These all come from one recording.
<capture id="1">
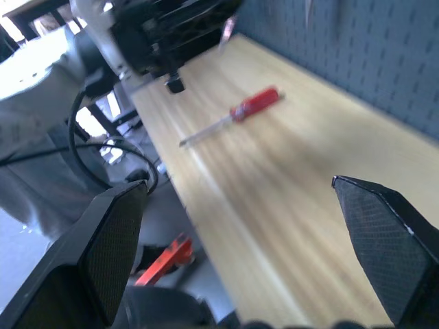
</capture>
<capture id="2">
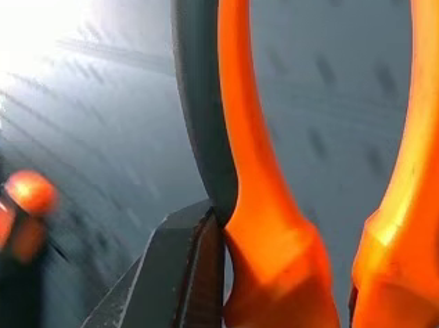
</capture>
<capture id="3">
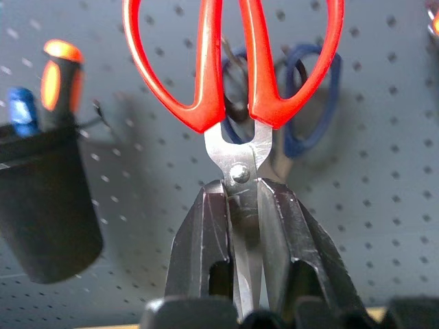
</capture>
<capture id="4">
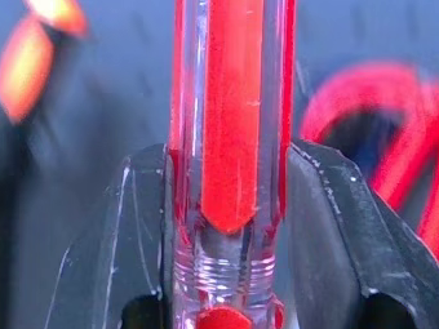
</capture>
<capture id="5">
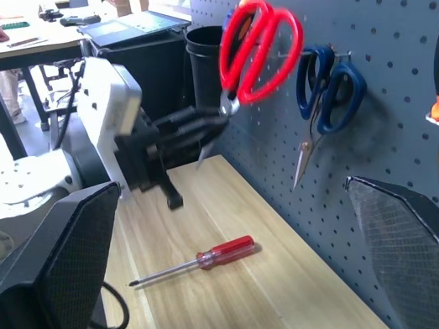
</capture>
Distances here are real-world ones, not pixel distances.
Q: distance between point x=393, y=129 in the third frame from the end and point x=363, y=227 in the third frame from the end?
4.2 inches.
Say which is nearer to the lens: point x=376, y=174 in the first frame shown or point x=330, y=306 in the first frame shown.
Point x=330, y=306 in the first frame shown.
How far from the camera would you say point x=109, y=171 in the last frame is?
8.9 inches.
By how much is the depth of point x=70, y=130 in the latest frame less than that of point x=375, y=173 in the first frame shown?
2.2 inches.
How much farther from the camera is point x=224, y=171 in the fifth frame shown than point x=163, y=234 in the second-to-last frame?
22.7 inches.
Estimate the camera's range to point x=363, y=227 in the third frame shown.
11.1 inches.
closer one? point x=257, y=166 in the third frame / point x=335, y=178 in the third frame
Point x=257, y=166 in the third frame.
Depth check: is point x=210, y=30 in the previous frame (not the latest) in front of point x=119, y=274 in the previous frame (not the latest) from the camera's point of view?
No.
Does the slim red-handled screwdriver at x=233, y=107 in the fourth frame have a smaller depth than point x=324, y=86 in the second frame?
Yes.
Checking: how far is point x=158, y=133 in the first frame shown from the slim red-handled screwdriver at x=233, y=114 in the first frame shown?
5.7 inches.
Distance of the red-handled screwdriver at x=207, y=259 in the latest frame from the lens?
17.7 inches.
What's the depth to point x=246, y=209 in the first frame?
13.2 inches.
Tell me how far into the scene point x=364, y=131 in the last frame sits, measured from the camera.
12.7 inches.
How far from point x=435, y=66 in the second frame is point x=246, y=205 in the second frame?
1.4 inches.
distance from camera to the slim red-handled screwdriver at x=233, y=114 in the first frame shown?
17.4 inches.
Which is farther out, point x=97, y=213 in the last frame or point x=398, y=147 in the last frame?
Point x=398, y=147 in the last frame.
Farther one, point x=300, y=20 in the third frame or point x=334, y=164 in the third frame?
Point x=334, y=164 in the third frame.
